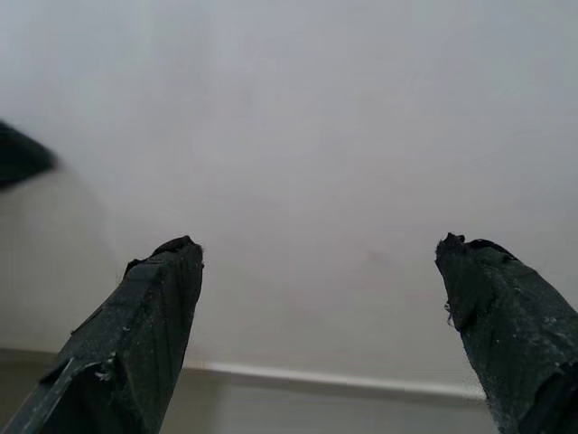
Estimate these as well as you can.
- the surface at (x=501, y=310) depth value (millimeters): 72
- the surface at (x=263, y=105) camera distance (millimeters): 412
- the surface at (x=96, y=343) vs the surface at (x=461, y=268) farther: surface at (x=461, y=268)
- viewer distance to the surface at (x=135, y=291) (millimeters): 72
